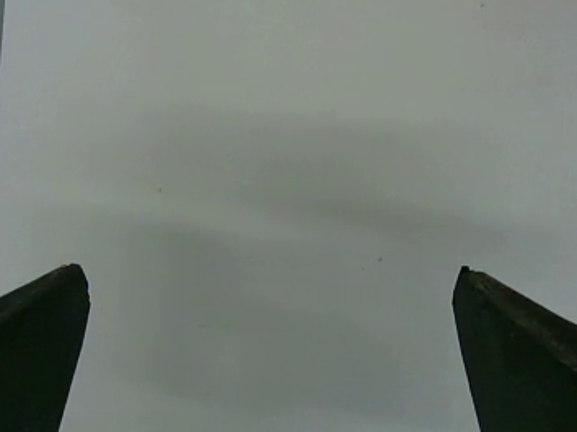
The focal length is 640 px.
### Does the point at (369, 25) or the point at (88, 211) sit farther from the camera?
point at (88, 211)

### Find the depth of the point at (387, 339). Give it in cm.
24.7

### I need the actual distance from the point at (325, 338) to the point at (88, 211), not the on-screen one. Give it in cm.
12.8

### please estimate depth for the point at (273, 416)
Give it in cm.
26.9

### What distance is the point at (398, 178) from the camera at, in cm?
24.2

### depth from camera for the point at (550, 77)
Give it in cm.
21.8

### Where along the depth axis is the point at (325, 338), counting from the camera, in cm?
25.7

